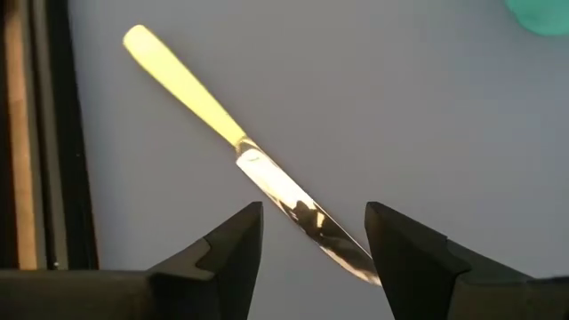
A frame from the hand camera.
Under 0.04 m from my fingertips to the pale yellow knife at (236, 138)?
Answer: no
